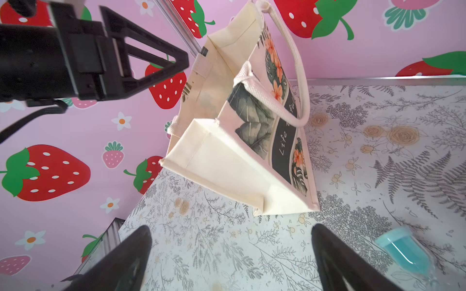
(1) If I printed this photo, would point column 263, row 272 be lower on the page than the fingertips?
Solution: Yes.
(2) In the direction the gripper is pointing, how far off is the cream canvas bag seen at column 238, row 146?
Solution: ~0.095 m.
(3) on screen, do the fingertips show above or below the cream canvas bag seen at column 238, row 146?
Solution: Below.
